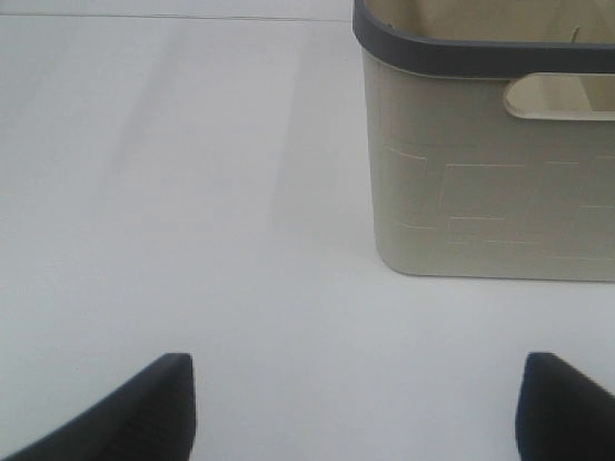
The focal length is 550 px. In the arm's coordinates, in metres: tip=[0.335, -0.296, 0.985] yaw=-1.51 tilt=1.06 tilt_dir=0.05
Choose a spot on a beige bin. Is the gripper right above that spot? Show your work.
Beige bin: pixel (534, 213)
Going straight down, the gripper lands: below the image
Offset right in the image ≈ 0.125 m
Offset up in the image ≈ 0.197 m
Image right, in the arm's axes = (cos(yaw), sin(yaw)) = (cos(-1.51), sin(-1.51)) = (0.061, -0.998)
Image up, in the arm's axes = (-sin(yaw), cos(yaw)) = (0.998, 0.061)
Move = offset right * image right + offset up * image up = 0.125 * (0.061, -0.998) + 0.197 * (0.998, 0.061) = (0.204, -0.113) m
Target = tip + move = (0.335, -0.296) + (0.204, -0.113) = (0.539, -0.409) m
Distance to move = sqrt(0.204^2 + (-0.113)^2) = 0.233 m
Lined up (within 0.02 m)? 0.233 >= 0.02, so no
